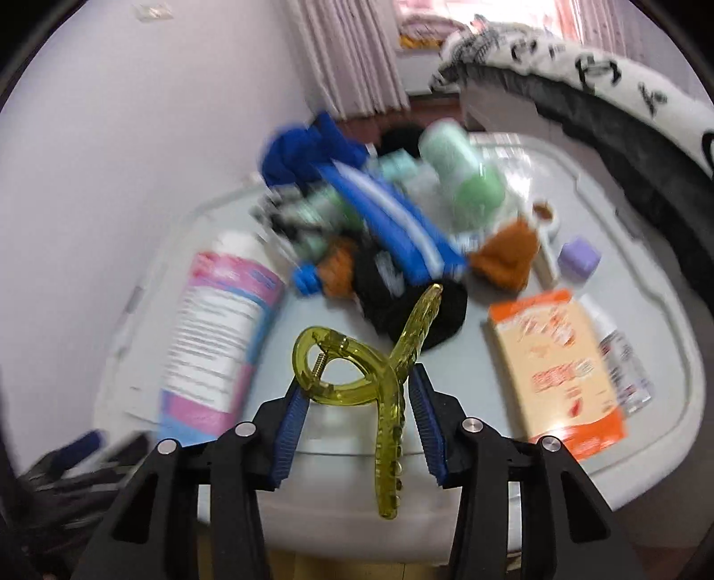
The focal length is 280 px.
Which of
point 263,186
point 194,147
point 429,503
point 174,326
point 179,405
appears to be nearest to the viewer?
point 429,503

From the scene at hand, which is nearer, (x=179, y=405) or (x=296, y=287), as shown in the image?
(x=179, y=405)

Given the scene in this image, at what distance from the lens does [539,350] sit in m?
0.137

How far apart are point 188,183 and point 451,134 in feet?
2.372

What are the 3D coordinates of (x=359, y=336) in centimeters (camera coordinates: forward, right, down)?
(19.8, -0.1, 1.9)

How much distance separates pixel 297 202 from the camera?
233 mm

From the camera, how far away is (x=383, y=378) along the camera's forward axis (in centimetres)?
10.7

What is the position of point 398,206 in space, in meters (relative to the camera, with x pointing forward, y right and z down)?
(0.177, 0.026, -0.071)

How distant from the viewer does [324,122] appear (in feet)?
0.834

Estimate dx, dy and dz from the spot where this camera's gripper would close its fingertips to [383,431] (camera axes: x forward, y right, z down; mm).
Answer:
(-26, 8, 12)

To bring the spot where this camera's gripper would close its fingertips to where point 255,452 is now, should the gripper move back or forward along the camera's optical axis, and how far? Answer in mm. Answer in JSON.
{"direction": "back", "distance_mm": 61}

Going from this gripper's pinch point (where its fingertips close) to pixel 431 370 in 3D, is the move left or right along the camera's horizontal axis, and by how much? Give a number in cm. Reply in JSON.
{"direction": "right", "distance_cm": 4.5}

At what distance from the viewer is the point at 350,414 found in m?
0.165

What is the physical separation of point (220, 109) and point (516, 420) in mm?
1116

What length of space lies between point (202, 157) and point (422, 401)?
900 millimetres

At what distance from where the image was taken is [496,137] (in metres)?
0.313

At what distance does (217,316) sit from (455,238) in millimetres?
205

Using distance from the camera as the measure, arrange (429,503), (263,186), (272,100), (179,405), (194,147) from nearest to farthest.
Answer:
(429,503), (179,405), (263,186), (194,147), (272,100)

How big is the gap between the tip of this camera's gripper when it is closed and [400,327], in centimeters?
5.1

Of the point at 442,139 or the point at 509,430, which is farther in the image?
the point at 442,139

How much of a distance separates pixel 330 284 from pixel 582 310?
7.45 inches

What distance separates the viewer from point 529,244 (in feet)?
0.492

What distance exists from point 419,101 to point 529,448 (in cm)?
219.5

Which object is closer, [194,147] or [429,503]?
[429,503]

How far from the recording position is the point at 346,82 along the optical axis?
136.5 centimetres

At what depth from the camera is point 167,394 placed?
0.499 feet

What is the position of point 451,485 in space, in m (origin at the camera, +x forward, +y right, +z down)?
(0.062, 0.026, 0.049)
